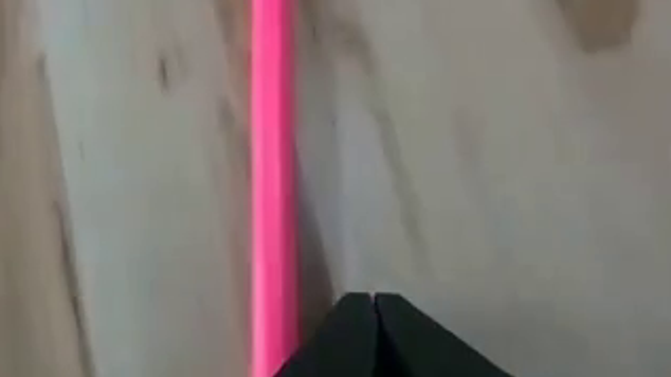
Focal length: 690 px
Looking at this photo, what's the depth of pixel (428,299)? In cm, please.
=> 12.3 centimetres
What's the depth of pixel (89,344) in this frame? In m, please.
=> 0.121 metres
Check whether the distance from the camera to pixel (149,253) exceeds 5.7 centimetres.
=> yes
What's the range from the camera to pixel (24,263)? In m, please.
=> 0.125 metres
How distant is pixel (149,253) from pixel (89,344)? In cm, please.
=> 1.9 centimetres
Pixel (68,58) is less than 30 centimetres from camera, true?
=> yes
